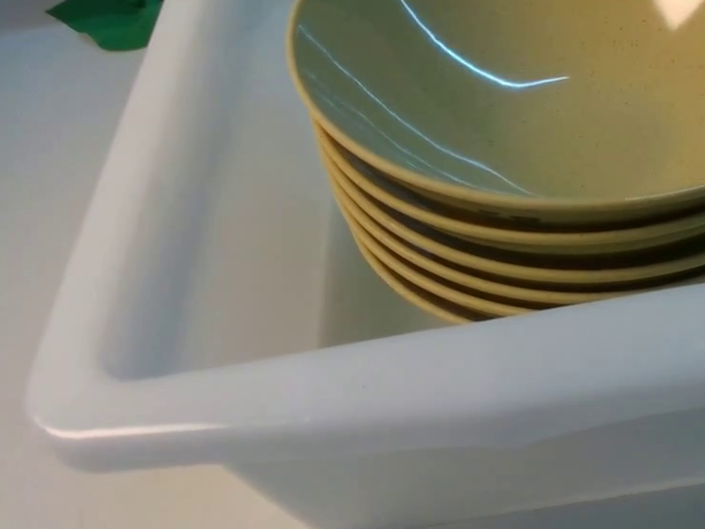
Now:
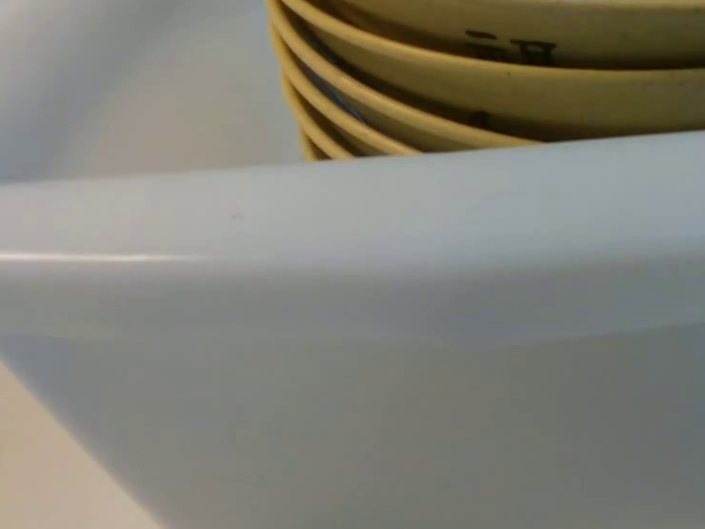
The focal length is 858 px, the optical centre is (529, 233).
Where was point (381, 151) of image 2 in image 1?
[425, 271]
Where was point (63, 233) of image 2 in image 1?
[264, 405]
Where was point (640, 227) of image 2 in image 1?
[602, 378]
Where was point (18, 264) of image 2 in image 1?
[243, 428]
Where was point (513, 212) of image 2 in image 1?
[528, 371]
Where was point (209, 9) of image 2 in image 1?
[254, 107]
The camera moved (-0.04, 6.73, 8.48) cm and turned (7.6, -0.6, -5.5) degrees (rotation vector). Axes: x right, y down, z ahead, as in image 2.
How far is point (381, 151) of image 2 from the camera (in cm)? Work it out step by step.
Same point in image 1: (425, 271)
Lens distortion: small
Without the rotation = (425, 271) rotated by (-7.6, 0.6, 5.5) degrees = (424, 376)
Parallax in y = 376 − 151 = 225 px
Pixels from centre = 376 − 233 = 143 px
Depth = (focal length × move down − pixels from centre × move ahead) ÷ parallax = (858 × 6.73 − 143 × 8.48) ÷ 225 = (5774.34 − 1212.64) ÷ 225 = 4561.7 ÷ 225 = 20.3 cm
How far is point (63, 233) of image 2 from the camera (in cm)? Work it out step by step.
Same point in image 1: (264, 405)
Lens distortion: small
Without the rotation = (264, 405) rotated by (-7.6, 0.6, 5.5) degrees = (244, 499)
Parallax in y = 499 − 233 = 266 px
Pixels from centre = 499 − 233 = 266 px
Depth = (focal length × move down − pixels from centre × move ahead) ÷ parallax = (858 × 6.73 − 266 × 8.48) ÷ 266 = (5774.34 − 2255.68) ÷ 266 = 3518.66 ÷ 266 = 13.2 cm
